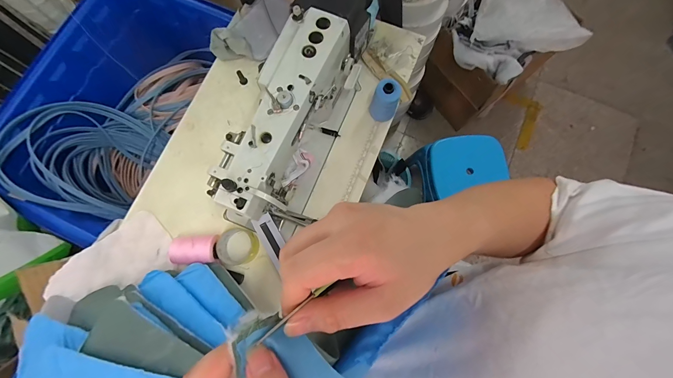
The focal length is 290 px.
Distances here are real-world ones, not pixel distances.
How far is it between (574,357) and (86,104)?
4.687 ft

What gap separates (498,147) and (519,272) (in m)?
0.87

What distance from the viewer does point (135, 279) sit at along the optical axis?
672 millimetres

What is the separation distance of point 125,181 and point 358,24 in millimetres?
1198

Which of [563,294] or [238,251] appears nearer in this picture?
[563,294]

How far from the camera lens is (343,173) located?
745mm

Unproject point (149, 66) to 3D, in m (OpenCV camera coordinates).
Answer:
(-0.763, -0.501, 1.189)

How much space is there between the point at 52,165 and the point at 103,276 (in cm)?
62.5

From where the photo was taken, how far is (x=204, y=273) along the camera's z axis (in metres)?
0.62

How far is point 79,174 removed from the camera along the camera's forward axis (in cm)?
107.8

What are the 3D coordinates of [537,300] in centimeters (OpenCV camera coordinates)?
(15.7, 8.8, 22.9)

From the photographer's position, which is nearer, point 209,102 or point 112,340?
point 112,340

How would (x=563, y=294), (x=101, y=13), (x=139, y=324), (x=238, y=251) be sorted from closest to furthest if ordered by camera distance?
(x=563, y=294) < (x=139, y=324) < (x=238, y=251) < (x=101, y=13)

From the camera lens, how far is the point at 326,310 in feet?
0.63

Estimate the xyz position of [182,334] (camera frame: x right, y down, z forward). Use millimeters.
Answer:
(-281, 266, 531)

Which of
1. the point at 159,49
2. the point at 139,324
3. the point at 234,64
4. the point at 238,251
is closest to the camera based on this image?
the point at 139,324

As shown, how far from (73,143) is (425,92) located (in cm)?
147.7

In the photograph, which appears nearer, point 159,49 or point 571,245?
point 571,245

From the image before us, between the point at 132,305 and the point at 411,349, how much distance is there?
1.606 feet

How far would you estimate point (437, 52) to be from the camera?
1217 millimetres

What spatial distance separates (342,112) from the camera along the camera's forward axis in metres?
0.77

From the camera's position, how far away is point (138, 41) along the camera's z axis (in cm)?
113.7

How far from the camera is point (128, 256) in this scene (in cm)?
68.6
